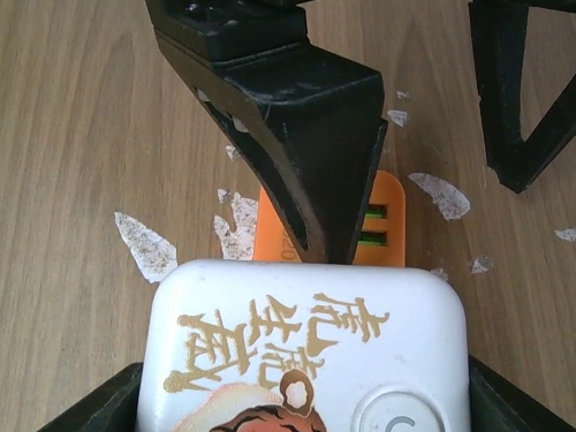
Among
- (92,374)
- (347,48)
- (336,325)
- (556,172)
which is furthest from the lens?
(347,48)

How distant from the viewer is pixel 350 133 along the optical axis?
0.268ft

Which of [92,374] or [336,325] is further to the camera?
[92,374]

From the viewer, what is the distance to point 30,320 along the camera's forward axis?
166 millimetres

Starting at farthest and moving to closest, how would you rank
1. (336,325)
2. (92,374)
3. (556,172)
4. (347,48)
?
(347,48)
(556,172)
(92,374)
(336,325)

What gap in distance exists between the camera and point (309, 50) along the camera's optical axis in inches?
3.26

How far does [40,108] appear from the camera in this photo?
0.197 m

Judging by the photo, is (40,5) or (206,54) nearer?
(206,54)

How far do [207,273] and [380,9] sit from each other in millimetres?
183

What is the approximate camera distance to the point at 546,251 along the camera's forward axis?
0.575 feet

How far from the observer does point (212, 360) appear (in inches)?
2.96

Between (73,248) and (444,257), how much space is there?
0.474ft

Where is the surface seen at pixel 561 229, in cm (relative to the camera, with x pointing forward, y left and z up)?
(17.8, -11.1, -0.6)

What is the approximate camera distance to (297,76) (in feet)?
0.246

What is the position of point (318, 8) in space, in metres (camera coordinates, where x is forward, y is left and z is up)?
(0.215, -0.014, 0.098)

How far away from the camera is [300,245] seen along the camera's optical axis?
0.129 m

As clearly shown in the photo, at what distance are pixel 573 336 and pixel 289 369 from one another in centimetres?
14.1

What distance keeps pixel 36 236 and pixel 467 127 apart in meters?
0.183

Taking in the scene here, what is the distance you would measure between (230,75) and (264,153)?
4.7cm

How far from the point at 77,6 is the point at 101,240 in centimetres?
11.9

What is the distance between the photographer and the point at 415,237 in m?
0.177

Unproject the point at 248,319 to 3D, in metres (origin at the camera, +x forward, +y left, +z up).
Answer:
(0.078, 0.007, -0.018)
